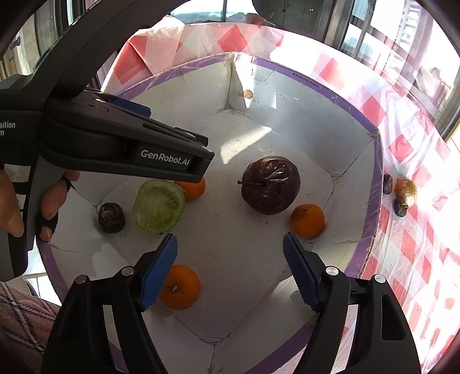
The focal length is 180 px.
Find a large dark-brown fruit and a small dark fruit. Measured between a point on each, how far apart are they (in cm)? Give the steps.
Large dark-brown fruit: at (270, 181), depth: about 17.1 cm
Small dark fruit: at (111, 218), depth: about 17.2 cm
Difference in the image plane: about 18.4 cm
Depth difference = 17.2 - 17.1 = 0.1 cm
Straight-line distance = sqrt(difference in the image plane^2 + depth difference^2) = sqrt(18.4^2 + 0.1^2) = 18.4 cm
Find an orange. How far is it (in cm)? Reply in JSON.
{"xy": [179, 294], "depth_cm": 13.2}
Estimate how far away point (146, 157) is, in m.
0.070
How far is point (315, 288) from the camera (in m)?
0.064
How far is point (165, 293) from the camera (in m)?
0.131
